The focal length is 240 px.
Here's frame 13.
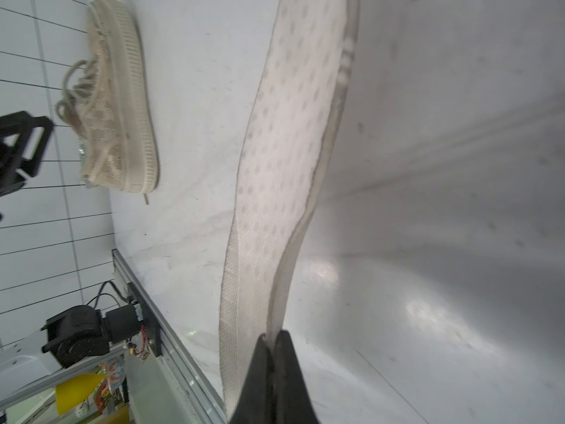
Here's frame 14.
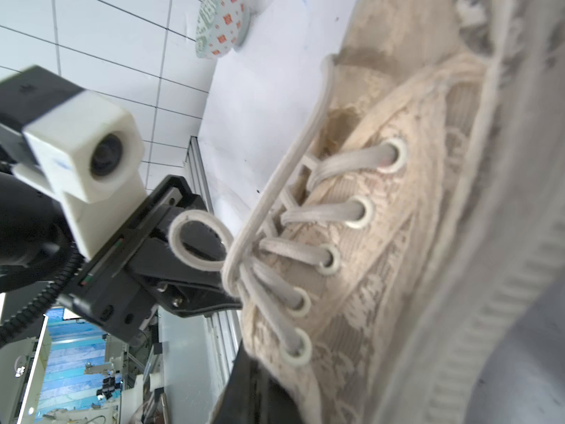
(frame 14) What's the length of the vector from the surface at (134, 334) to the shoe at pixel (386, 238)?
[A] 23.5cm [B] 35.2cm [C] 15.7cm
C

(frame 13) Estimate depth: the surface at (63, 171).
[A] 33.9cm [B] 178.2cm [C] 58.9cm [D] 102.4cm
C

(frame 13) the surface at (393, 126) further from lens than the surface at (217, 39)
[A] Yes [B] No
B

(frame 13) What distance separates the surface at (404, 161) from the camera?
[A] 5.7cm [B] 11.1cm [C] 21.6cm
B

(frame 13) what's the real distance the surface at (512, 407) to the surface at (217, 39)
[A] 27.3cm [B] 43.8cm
A

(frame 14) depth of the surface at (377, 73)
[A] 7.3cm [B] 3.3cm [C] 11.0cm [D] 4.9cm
A

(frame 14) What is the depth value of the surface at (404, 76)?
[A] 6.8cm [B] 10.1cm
A

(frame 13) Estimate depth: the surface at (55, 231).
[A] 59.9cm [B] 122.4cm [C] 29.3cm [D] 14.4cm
A

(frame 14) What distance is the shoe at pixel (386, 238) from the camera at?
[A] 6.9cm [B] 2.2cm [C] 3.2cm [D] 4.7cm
A

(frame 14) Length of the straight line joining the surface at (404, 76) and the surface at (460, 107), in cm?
1.6cm

